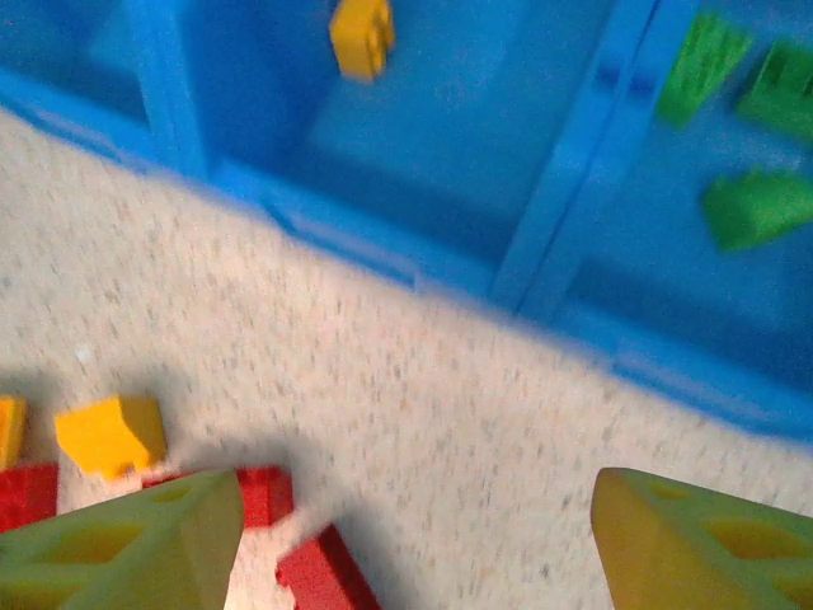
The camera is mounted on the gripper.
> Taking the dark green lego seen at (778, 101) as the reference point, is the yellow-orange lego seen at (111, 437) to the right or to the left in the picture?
left
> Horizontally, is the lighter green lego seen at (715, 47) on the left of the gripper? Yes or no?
no
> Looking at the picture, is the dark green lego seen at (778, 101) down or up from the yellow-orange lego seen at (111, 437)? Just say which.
up
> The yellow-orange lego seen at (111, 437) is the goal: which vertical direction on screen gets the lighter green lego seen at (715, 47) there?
down
